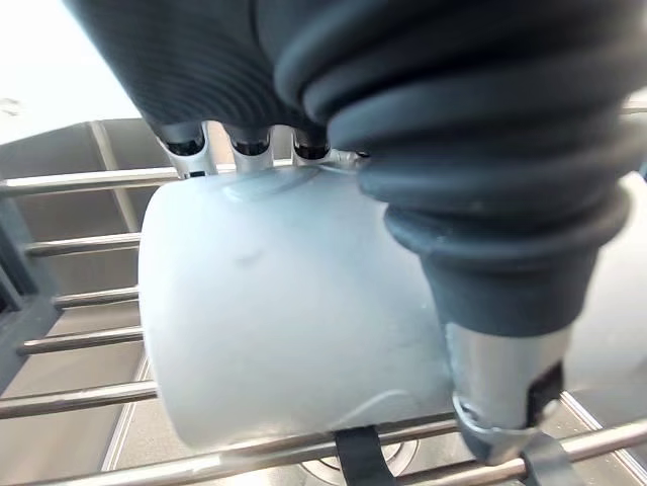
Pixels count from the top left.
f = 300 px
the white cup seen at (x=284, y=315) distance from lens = 8.8 centimeters
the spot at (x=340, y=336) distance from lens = 8.7 centimeters
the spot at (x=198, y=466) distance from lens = 13.3 centimeters
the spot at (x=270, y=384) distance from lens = 8.2 centimeters
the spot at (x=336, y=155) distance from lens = 10.1 centimeters
